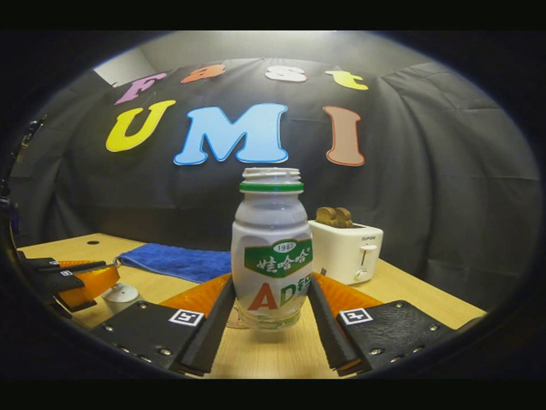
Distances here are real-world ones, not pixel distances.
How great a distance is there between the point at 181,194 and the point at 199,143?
0.194 meters

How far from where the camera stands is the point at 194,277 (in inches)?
12.17

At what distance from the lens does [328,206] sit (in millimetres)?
519

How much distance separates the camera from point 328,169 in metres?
0.513

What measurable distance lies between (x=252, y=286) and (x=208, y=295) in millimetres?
32

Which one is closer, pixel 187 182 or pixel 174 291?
pixel 174 291

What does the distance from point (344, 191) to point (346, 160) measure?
11.5cm

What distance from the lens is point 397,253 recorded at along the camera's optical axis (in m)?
0.509

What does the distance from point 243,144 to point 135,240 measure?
0.593 m

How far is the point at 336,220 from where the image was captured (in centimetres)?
38.8

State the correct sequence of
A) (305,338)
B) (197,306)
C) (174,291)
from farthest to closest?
(174,291) → (305,338) → (197,306)

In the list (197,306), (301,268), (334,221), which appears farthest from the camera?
(334,221)

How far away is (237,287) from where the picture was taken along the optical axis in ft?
0.374

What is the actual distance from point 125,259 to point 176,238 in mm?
225

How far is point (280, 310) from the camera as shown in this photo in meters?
0.108

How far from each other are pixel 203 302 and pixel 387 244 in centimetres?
65.1

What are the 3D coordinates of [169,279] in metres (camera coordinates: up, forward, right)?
(-0.179, 0.283, -0.221)

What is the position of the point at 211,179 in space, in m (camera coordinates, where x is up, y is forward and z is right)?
(0.090, 0.495, -0.183)

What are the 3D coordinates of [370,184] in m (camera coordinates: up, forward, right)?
(0.086, 0.517, 0.338)

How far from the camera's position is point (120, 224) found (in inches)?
19.33

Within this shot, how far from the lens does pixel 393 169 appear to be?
0.508 m

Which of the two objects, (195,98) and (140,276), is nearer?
(140,276)
